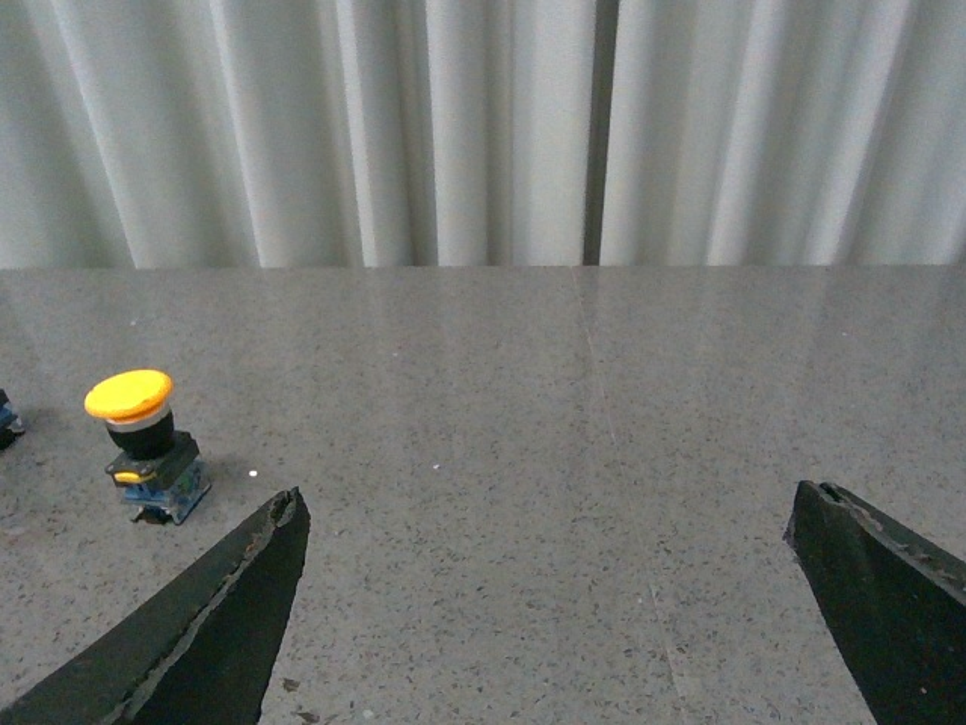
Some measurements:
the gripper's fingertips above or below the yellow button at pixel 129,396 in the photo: below
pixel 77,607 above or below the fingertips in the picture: below
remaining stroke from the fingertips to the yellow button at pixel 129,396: 7 in
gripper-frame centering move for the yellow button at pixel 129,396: left: 7 in and down: 3 in
